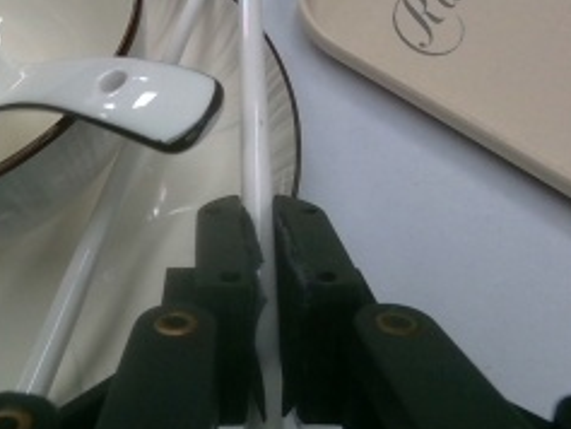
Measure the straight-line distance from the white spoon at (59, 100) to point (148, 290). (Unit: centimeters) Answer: 7.5 cm
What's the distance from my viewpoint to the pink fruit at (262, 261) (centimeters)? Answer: Not in frame
